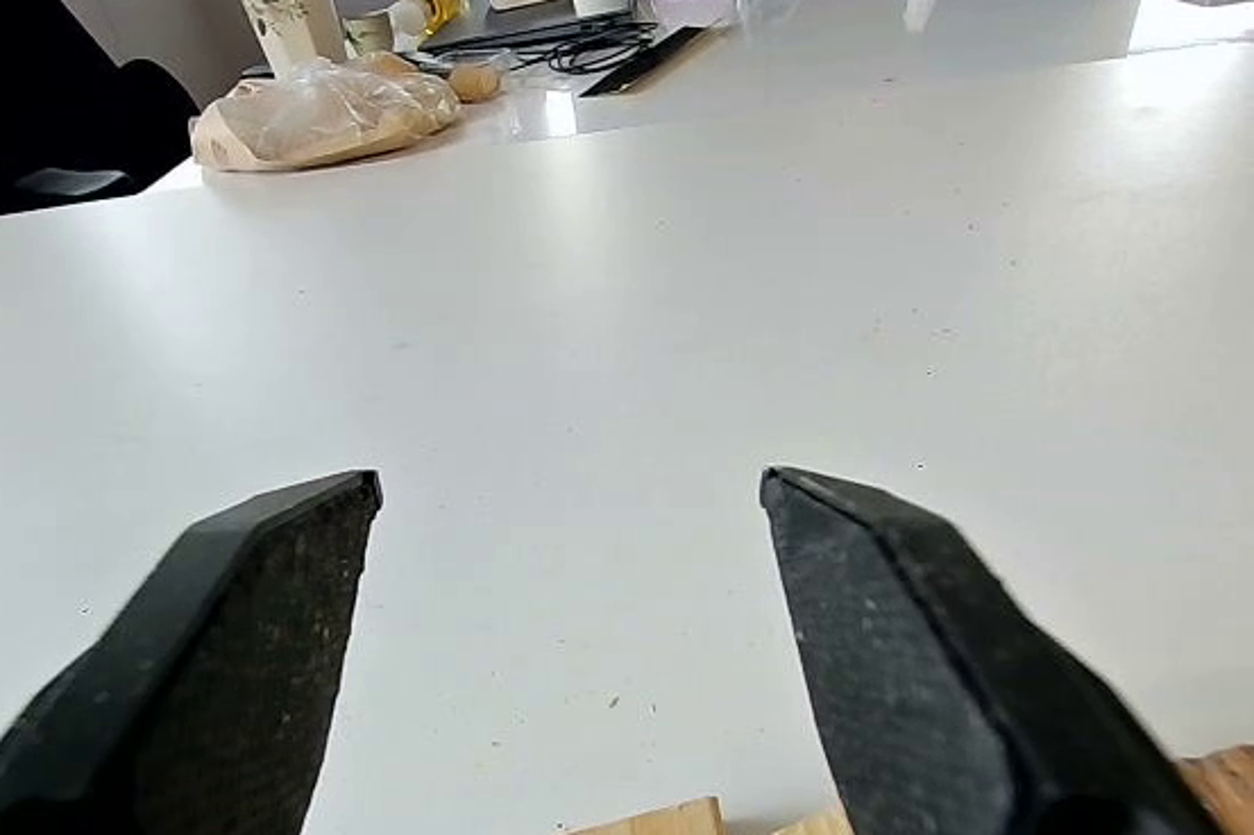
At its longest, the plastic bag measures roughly 24 cm.
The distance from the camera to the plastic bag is 57 cm.
